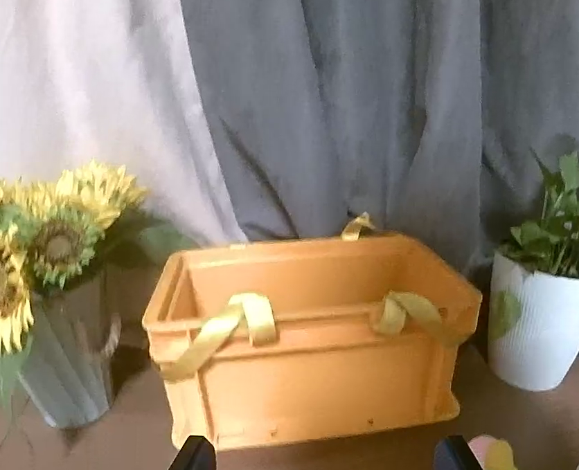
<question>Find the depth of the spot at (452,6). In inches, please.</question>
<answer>About 15.3 in</answer>
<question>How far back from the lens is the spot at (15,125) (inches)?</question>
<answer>About 16.7 in</answer>
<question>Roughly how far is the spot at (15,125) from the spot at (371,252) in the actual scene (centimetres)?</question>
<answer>About 46.0 cm</answer>
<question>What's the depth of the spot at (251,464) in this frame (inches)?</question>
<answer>About 13.6 in</answer>
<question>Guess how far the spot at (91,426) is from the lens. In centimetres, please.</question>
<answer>About 39.9 cm</answer>
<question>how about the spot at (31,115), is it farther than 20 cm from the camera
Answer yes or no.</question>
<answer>Yes</answer>
